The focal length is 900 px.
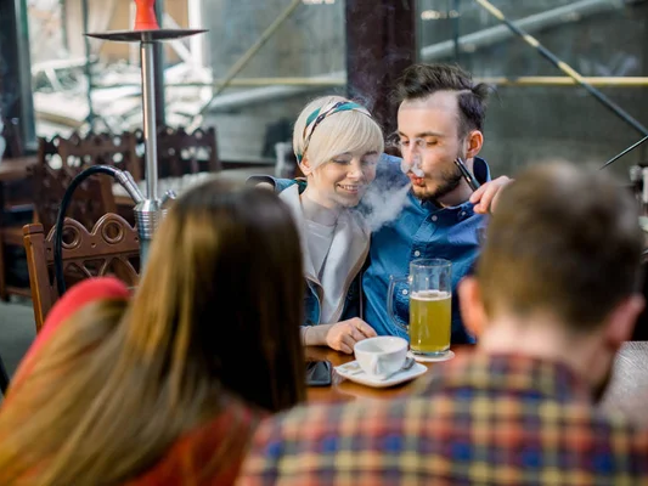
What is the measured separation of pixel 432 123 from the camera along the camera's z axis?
2234mm

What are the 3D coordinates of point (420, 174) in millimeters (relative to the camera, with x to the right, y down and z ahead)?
(236, -169, 2215)

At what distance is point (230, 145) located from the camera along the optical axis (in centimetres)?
711

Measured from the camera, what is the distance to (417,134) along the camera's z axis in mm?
2244

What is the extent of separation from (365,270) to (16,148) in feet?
16.0

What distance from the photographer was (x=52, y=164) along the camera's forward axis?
295 inches

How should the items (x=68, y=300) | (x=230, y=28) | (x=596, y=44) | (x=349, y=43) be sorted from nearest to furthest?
(x=68, y=300) → (x=349, y=43) → (x=596, y=44) → (x=230, y=28)

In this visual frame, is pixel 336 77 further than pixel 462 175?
Yes

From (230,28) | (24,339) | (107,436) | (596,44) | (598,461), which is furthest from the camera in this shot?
(230,28)

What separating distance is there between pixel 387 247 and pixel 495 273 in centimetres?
134

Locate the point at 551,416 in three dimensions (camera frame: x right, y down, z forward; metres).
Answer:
(0.19, 0.15, 0.77)

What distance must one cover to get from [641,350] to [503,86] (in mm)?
4350

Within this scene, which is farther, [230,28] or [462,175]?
[230,28]

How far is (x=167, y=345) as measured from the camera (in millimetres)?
992

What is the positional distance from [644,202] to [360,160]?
2199 mm

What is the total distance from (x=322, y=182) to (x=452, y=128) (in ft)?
1.24

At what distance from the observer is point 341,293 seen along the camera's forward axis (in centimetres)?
218

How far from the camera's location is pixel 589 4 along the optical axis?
5.95 metres

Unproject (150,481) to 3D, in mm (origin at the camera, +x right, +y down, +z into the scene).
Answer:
(-184, 253, 955)

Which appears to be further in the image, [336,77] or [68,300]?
[336,77]

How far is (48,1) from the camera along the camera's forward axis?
302 inches

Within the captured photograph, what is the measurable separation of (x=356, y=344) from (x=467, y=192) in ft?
2.17

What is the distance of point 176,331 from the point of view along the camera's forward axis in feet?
3.27
